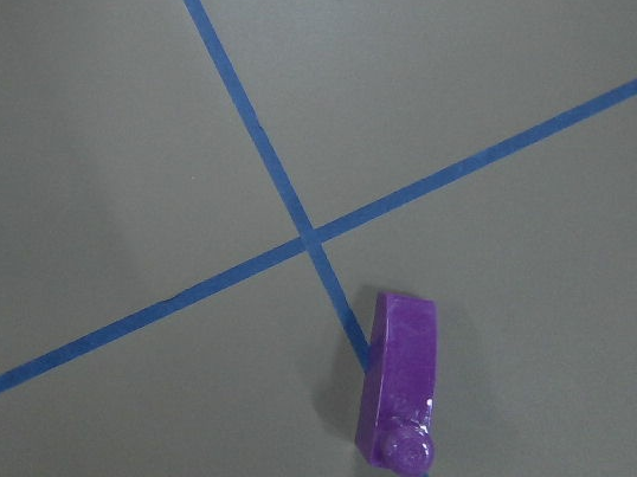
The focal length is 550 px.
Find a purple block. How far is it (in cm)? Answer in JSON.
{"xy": [393, 438], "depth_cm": 29.2}
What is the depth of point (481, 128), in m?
0.365
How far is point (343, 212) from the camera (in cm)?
35.6
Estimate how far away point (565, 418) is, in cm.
34.2
